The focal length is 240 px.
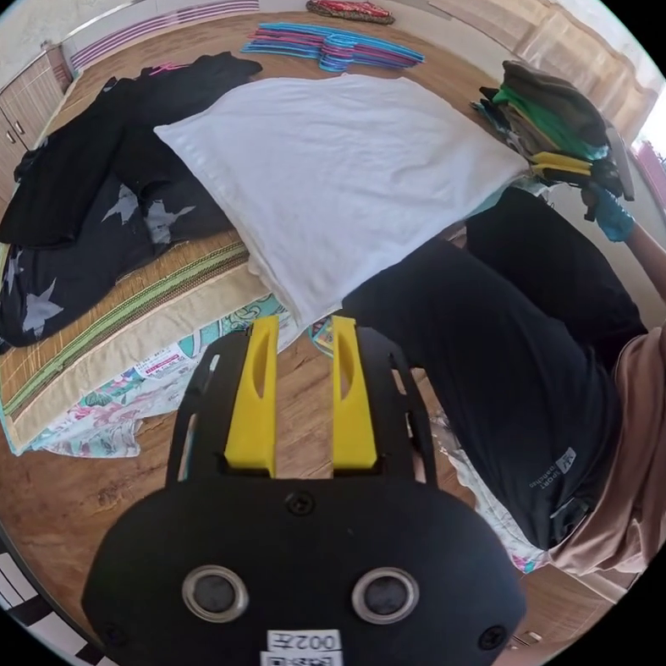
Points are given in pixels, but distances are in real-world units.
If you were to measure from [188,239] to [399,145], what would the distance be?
30.8 cm

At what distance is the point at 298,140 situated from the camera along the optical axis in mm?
238

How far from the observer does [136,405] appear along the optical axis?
24.3cm

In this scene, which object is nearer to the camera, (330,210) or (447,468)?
(330,210)

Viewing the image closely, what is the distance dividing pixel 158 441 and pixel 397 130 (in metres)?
1.063

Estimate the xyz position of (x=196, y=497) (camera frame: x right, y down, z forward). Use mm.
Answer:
(-32, 41, 45)

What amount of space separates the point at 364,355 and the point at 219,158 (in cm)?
27.9

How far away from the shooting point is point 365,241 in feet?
0.730

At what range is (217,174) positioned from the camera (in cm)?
21.0

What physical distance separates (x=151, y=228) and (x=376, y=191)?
0.823 feet

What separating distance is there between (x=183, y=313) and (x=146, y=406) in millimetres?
187

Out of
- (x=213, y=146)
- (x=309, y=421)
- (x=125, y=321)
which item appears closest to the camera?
(x=125, y=321)

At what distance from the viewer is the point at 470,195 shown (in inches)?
10.60

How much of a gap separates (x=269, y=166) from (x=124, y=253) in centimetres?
18.7

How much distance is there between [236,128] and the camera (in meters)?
0.224

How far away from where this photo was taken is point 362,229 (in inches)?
8.84

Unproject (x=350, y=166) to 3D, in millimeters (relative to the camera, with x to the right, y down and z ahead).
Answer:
(25, -195, 242)

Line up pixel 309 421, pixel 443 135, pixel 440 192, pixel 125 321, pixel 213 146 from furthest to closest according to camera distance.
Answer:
pixel 309 421 > pixel 443 135 > pixel 440 192 > pixel 213 146 > pixel 125 321

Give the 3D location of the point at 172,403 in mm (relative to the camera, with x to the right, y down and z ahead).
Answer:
(-266, 123, 339)

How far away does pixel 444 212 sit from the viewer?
9.90 inches

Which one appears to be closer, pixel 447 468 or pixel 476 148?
pixel 476 148

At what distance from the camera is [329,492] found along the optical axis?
5.1cm

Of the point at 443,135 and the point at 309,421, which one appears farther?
the point at 309,421
